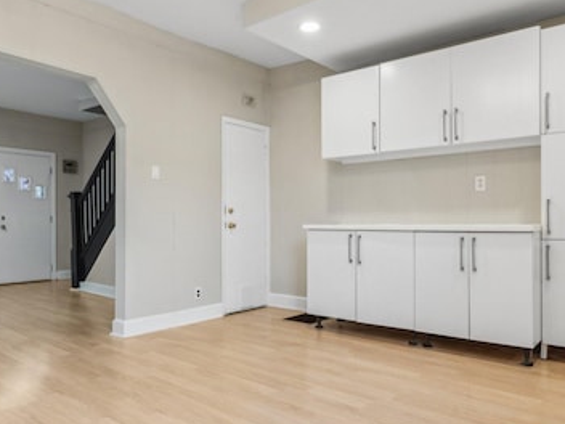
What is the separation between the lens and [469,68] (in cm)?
360

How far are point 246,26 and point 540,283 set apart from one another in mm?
3002

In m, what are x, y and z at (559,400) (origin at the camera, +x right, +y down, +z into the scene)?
(1.53, 1.04, 2.50)

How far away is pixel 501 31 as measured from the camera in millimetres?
3777

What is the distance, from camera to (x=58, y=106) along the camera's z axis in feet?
23.3

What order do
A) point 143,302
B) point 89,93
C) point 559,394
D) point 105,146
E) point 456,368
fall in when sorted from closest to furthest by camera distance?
point 559,394, point 456,368, point 143,302, point 89,93, point 105,146

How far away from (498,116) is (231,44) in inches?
104

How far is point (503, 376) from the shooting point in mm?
2897

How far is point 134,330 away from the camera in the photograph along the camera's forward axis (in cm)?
396

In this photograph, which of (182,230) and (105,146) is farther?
(105,146)

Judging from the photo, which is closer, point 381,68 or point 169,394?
point 169,394

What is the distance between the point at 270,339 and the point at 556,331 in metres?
2.14

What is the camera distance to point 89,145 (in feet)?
26.8

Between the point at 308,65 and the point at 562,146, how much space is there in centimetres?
278

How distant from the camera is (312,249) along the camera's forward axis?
4.33 m

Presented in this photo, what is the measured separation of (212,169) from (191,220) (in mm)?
603

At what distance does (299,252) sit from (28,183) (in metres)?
5.06

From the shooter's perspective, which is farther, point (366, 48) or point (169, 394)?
point (366, 48)

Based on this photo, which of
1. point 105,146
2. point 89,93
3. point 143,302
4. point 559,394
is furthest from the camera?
point 105,146

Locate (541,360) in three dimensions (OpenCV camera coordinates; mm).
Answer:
(1850, 1063, 3231)

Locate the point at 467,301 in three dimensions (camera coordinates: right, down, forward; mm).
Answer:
(1377, 665, 3374)

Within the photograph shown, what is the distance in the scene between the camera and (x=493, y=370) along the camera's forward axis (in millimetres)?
3026

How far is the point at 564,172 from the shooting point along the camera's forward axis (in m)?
3.19
